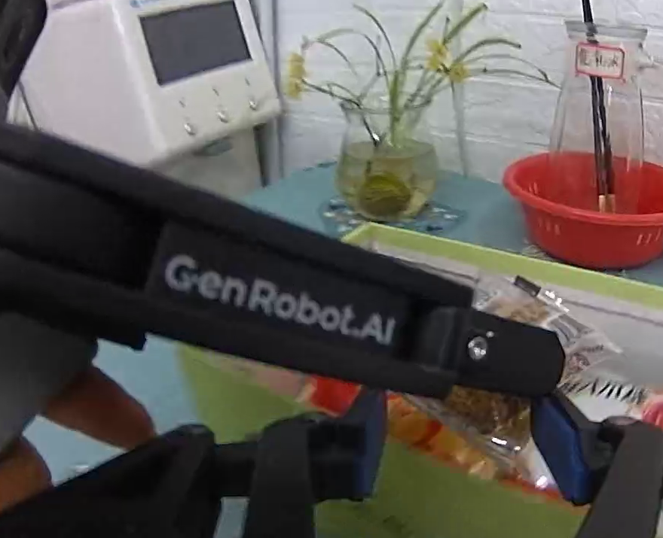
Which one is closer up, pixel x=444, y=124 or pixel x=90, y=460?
pixel x=90, y=460
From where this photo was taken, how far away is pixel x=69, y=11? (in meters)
0.672
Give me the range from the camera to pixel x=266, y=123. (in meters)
0.790
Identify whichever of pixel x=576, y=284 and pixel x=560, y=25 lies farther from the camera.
pixel x=560, y=25
